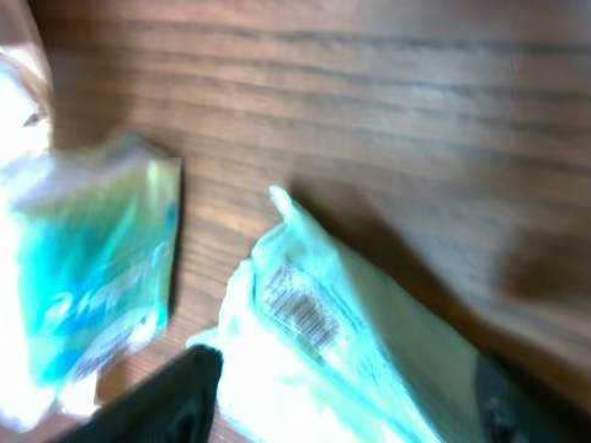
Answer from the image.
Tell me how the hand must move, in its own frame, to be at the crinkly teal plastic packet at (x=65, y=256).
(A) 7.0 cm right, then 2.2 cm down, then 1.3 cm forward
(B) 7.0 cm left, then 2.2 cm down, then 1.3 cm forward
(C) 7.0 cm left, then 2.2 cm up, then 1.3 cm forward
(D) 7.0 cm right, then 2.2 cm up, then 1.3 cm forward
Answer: (C)
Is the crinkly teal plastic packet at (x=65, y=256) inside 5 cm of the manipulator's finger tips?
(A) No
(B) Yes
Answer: (A)
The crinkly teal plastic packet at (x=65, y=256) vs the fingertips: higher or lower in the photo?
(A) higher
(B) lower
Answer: (A)
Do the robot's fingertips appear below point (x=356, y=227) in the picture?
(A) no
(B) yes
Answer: (B)
